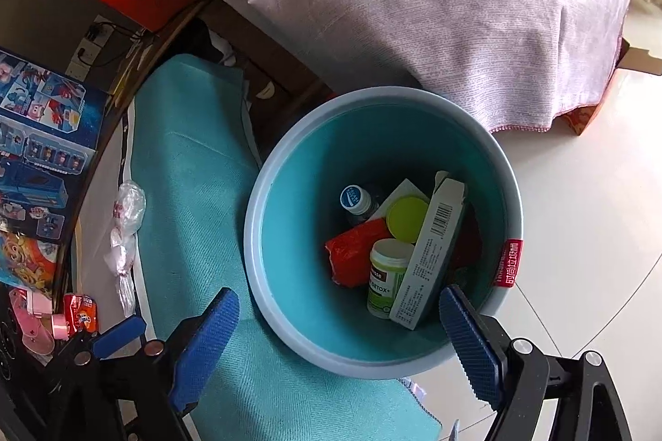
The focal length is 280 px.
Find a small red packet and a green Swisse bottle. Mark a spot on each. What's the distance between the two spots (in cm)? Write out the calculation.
Small red packet: at (354, 256), depth ≈ 32.7 cm
Green Swisse bottle: at (385, 277), depth ≈ 30.3 cm
Difference in the image plane ≈ 3.9 cm
Depth difference = 32.7 - 30.3 = 2.4 cm
Total distance = √(difference in the image plane² + depth difference²) = √(3.9² + 2.4²) = 4.6 cm
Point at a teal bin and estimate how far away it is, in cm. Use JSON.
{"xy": [271, 241], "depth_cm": 27.1}
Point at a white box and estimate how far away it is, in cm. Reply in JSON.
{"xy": [428, 259], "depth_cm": 25.6}
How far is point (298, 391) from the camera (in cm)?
19.9
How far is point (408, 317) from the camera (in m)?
0.270
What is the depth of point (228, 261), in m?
0.237
